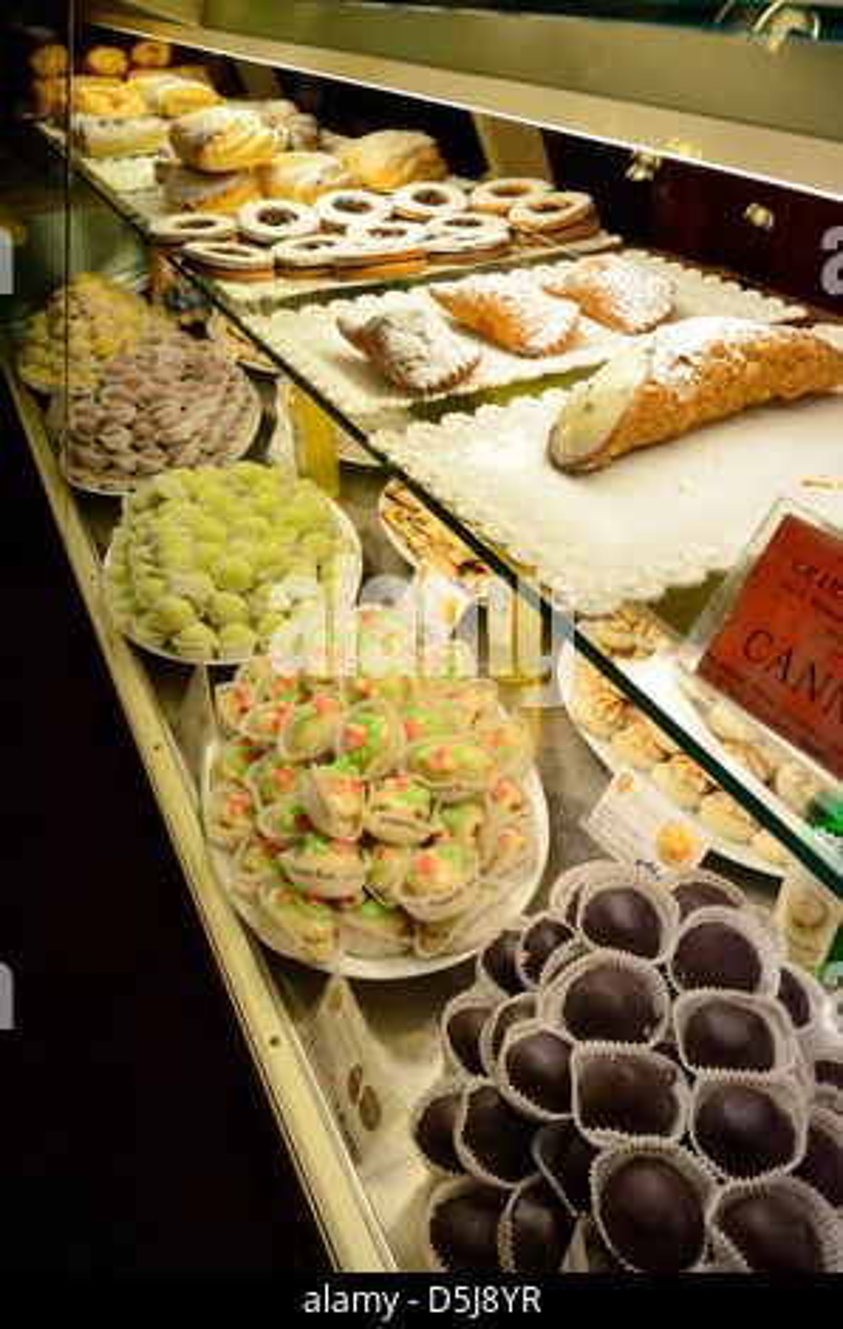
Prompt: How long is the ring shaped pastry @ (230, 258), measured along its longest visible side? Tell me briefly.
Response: Approximately 0.076 meters.

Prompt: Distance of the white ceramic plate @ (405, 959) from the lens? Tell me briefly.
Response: 1.083 meters or so.

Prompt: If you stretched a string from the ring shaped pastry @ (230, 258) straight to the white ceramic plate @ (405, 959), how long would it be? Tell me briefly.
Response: Just about 0.604 meters.

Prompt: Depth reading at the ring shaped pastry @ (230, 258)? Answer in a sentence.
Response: The depth is 1.189 meters.

